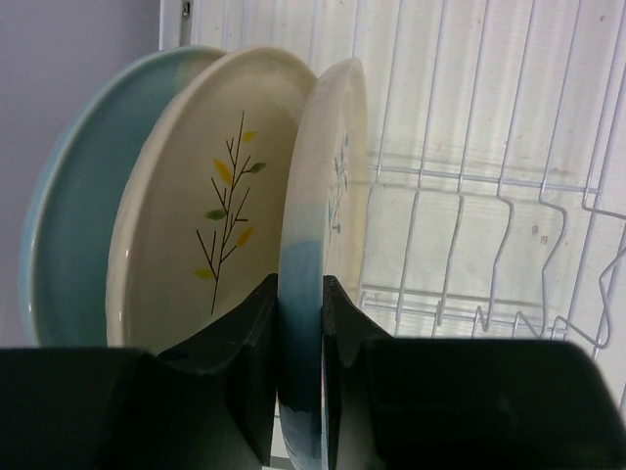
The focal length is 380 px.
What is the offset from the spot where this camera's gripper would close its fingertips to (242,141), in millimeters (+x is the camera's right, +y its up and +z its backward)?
(-27, 61, -22)

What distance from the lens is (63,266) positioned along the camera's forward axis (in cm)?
12.8

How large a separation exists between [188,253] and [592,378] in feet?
0.46

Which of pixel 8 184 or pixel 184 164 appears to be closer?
pixel 184 164

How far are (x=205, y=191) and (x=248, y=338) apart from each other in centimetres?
8.7

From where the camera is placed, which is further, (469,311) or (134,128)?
(469,311)

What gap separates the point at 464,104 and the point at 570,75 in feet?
0.26

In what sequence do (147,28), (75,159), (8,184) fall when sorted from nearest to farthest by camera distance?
(75,159), (147,28), (8,184)

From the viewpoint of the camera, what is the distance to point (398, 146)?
11.93 inches

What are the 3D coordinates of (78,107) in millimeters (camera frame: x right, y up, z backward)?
(-204, 114, -325)

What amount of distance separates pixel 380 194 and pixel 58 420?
0.29 meters

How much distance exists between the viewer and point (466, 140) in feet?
0.97

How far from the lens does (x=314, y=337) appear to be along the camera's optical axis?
0.355 ft

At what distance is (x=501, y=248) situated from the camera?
310mm

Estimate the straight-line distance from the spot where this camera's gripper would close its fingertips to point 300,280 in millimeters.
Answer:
40

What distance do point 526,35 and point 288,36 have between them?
179 millimetres

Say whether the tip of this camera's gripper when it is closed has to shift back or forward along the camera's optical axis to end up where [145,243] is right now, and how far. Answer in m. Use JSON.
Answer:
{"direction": "back", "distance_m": 0.024}

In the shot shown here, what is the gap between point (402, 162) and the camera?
30.5 centimetres

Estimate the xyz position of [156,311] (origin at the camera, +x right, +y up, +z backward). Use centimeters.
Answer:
(-5.7, -2.6, -13.7)

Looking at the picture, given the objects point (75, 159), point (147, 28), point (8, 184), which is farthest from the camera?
point (8, 184)

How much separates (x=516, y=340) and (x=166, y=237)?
12.4 centimetres

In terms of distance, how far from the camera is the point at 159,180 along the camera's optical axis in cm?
12.7

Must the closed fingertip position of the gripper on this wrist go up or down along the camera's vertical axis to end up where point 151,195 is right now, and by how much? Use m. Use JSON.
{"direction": "up", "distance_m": 0.031}

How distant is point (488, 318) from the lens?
1.048 ft

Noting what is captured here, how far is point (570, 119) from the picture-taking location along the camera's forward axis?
11.36 inches

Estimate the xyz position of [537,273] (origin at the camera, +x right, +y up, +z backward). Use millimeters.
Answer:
(182, -28, -311)
